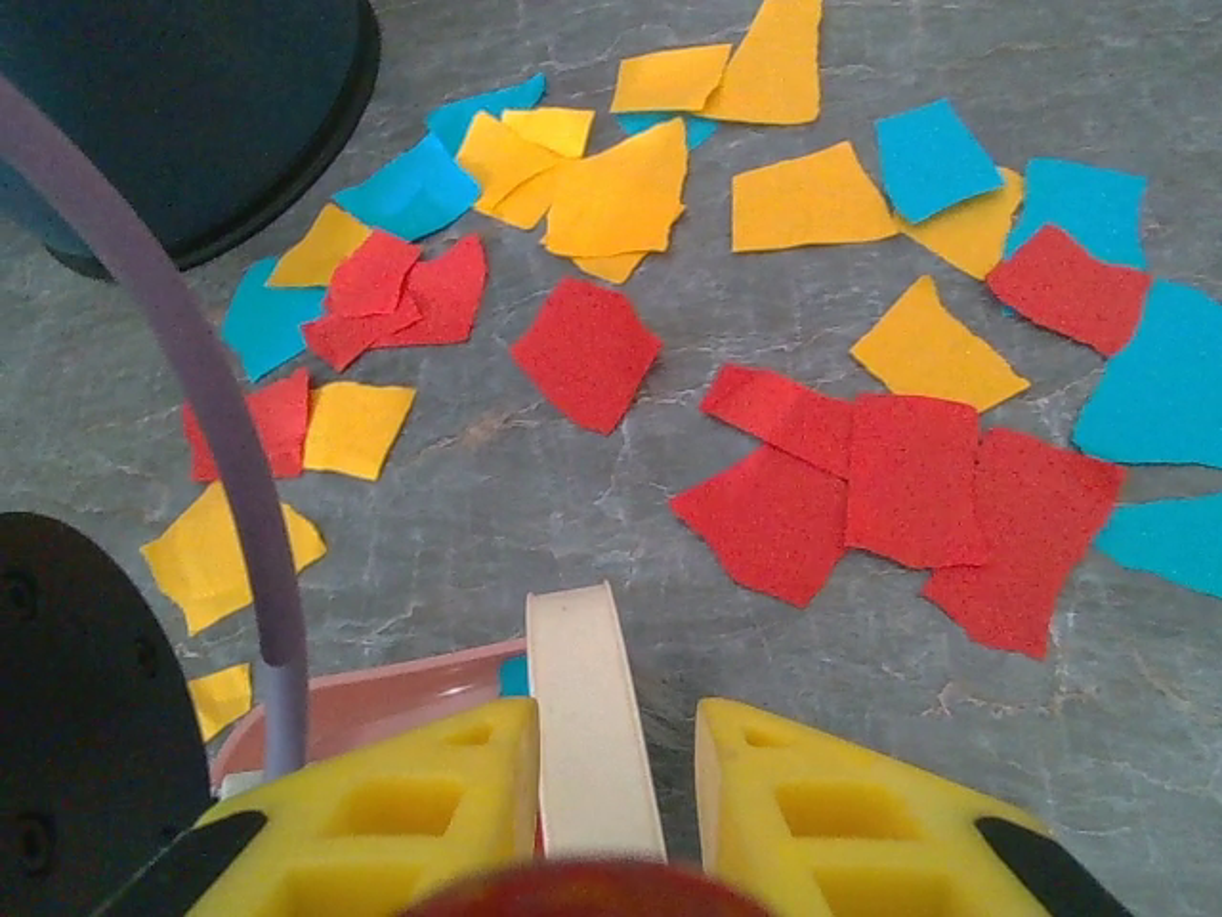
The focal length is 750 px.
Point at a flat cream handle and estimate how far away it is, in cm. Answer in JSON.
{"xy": [583, 690], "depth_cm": 16.2}
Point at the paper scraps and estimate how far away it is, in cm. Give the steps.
Pixel: (896, 476)
Edge pixels: (913, 398), (913, 568)
Apparent size = 568 - 398 = 170 px
Actual size: about 5.9 cm
Distance = focal length * actual size / apparent size = 750 * 5.9 / 170 = 26.0 cm
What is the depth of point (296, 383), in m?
0.334
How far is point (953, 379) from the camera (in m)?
0.259
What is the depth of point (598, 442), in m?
0.288
